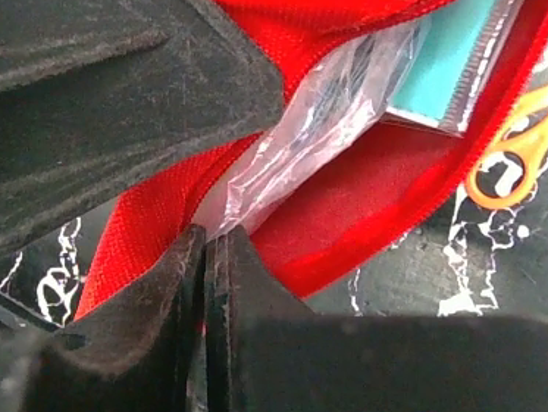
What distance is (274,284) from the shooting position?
101 millimetres

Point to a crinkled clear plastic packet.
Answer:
[319,112]

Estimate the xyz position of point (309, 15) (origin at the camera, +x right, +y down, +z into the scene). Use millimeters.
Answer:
(7, -36, 107)

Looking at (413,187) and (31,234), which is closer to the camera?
(31,234)

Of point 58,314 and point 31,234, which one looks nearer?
point 31,234

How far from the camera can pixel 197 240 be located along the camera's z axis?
131 millimetres

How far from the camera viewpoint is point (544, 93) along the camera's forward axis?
0.715 feet

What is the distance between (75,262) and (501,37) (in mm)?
268

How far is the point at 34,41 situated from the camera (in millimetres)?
82

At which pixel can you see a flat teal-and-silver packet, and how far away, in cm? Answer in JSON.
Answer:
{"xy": [459, 46], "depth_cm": 13.0}

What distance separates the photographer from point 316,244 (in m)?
0.152

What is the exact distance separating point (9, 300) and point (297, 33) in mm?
309

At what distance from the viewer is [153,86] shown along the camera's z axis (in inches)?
3.91

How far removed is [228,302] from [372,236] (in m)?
0.063

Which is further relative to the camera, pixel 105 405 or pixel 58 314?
pixel 58 314

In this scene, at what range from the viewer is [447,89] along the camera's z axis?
0.134 metres

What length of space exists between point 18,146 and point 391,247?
0.191 m

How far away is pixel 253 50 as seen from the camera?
11.1 centimetres

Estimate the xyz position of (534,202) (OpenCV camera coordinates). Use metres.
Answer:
(0.099, -0.002, 0.227)
